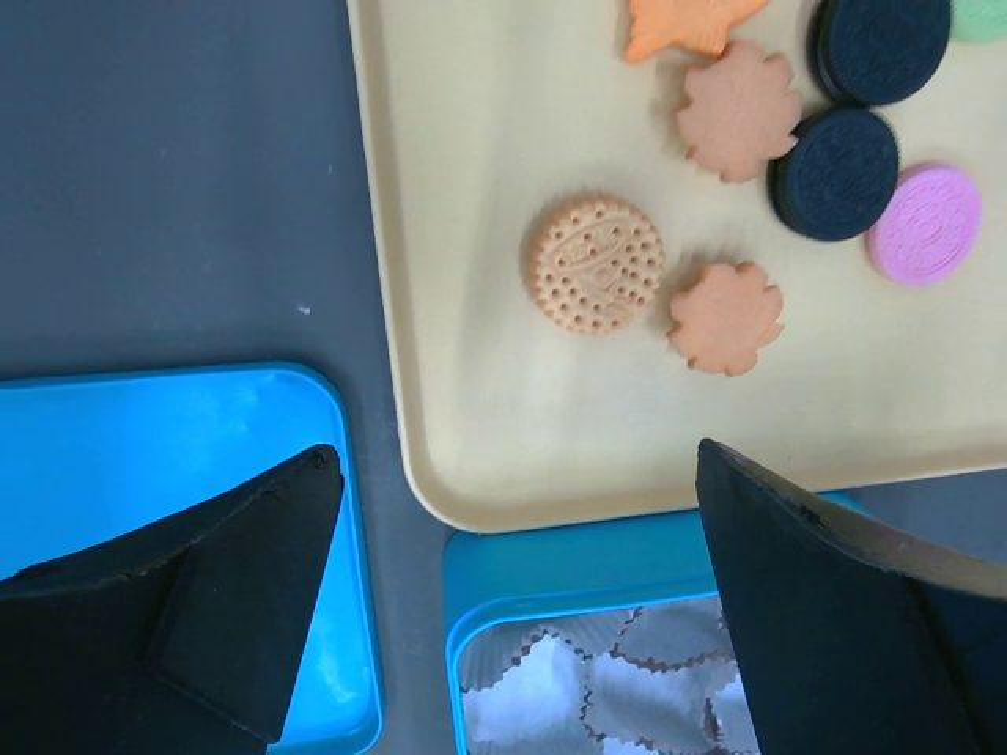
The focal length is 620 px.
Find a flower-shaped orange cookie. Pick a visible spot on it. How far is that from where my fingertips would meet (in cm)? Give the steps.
Where the fingertips would meet: at (515, 457), depth ≈ 14.9 cm
Flower-shaped orange cookie: at (735, 126), depth ≈ 20.5 cm
Forward = object depth − fingertip depth = 20.5 − 14.9 = 5.6 cm
Right of the fingertips ≈ 7.4 cm
Down from the fingertips ≈ -10.4 cm
Straight-line distance = √(forward² + right² + down²) = √(5.6² + 7.4² + (-10.4)²) = 13.9 cm
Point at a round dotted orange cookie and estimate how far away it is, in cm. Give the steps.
Pixel: (595, 260)
Edges: (547, 315), (641, 213)
Size in pixels = √((641 − 547)² + (315 − 213)²) = 139 px
Physical size ≈ 4.8 cm
Depth = focal length × physical size / size in pixels = 620 × 4.8 / 139 = 21.4 cm
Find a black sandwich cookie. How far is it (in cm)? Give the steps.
Pixel: (875, 51)
Edges: (809, 52), (944, 52)
Size in pixels = 944 − 809 = 135 px
Physical size ≈ 4.5 cm
Depth = focal length × physical size / size in pixels = 620 × 4.5 / 135 = 20.7 cm
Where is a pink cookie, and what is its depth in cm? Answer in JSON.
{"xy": [924, 235], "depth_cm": 23.5}
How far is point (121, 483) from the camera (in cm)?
22.8
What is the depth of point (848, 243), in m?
0.237
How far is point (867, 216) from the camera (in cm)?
22.2
